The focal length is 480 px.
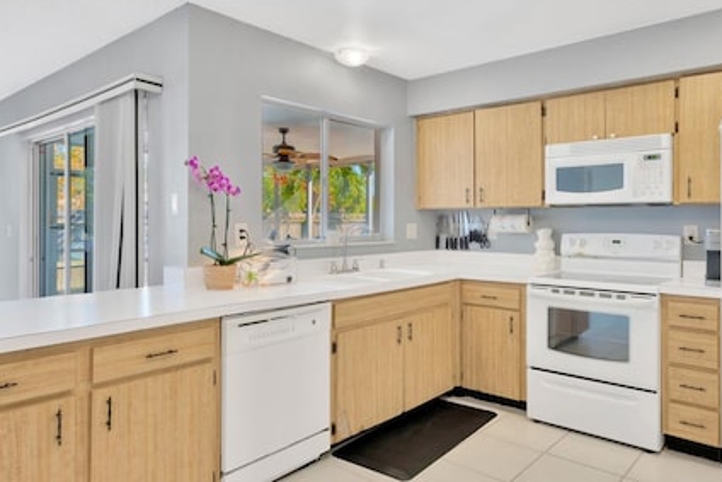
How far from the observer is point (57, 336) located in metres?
1.69

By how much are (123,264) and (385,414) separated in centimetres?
176

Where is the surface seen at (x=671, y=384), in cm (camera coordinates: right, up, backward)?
(170, -78, -251)

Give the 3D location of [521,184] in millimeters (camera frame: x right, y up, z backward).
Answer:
(1207, 419, -3465)

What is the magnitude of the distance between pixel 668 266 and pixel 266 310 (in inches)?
101

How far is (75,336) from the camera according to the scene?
173 cm

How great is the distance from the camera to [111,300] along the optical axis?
226 cm

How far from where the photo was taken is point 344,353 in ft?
8.71

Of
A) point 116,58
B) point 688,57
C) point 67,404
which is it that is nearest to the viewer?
point 67,404

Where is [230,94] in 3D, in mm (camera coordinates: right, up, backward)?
(-745, 860, -2868)

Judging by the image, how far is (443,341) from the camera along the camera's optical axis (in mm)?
3293

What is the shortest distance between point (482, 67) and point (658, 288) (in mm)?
2049

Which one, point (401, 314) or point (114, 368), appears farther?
point (401, 314)

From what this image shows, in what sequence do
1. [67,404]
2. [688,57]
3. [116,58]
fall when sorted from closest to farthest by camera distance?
[67,404], [688,57], [116,58]

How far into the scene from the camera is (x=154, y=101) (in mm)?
2955

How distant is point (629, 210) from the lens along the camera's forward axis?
3.19m

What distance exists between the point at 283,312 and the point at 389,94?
2.27 m

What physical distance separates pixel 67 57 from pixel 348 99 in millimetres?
2151

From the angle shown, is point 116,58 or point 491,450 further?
point 116,58

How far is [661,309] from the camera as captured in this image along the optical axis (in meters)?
2.53

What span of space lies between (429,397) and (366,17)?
2418 mm

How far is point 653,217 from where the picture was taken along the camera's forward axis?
309 cm

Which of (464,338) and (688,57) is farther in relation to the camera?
(464,338)
